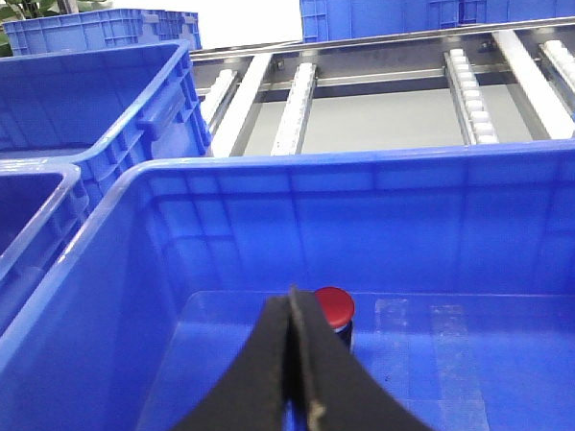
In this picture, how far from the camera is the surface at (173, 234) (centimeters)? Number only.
44.3
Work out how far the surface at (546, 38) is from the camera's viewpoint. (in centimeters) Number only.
86.0
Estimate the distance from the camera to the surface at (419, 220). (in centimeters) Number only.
39.3
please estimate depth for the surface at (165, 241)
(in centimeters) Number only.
43.9
